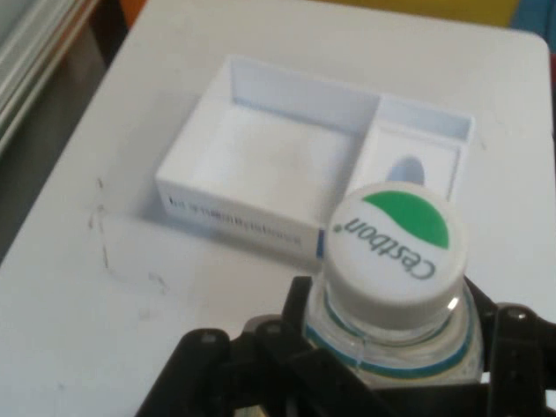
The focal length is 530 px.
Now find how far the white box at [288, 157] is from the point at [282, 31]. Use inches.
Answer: 8.6 in
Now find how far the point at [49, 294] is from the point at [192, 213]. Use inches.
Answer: 6.7 in
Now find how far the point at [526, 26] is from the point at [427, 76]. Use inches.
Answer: 19.0 in
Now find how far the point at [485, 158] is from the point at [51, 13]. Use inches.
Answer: 26.3 in
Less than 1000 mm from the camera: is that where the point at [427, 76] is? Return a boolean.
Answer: true
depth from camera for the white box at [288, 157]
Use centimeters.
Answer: 66.0 cm
